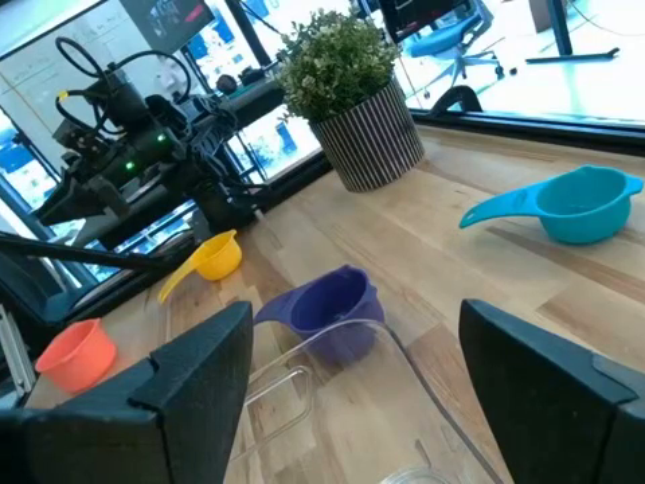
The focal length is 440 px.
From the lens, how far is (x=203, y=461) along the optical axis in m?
0.073

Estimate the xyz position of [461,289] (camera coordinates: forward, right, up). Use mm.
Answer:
(360, 115, -39)

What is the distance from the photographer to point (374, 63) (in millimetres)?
532

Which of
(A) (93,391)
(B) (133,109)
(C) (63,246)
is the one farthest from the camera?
(C) (63,246)

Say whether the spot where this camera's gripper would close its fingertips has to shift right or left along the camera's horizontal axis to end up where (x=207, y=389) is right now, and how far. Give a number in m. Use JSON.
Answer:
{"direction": "left", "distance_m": 0.029}

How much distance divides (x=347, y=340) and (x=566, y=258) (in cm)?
17.8

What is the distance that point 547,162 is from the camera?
0.452 m

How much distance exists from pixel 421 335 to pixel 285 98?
1.218 ft

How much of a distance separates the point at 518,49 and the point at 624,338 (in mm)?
3358

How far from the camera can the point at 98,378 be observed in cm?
55.2

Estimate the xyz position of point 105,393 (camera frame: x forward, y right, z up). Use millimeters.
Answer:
(61, -31, -21)

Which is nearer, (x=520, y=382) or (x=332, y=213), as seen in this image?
(x=520, y=382)

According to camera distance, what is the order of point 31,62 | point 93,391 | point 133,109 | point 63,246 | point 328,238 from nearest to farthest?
point 93,391
point 328,238
point 133,109
point 63,246
point 31,62

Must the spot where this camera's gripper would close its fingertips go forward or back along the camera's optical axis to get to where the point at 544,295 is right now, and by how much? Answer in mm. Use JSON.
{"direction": "forward", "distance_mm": 203}

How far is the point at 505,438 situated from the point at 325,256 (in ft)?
1.439

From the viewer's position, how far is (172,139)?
0.634 meters

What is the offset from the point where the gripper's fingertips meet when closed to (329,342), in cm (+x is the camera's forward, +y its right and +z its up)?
(22.8, -0.4, -5.8)

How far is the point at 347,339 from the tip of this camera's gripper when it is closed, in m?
0.234

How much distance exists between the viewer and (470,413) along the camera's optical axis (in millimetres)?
267

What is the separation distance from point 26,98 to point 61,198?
2.285 meters

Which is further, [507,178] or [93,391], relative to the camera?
[507,178]

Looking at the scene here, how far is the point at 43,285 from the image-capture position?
0.818 meters

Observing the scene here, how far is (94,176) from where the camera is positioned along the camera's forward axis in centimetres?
57.9

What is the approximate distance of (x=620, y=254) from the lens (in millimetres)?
309

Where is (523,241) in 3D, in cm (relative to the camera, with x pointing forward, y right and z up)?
(37.1, 17.1, 0.1)

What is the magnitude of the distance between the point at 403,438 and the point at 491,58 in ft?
11.395

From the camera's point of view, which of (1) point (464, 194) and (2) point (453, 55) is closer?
(1) point (464, 194)
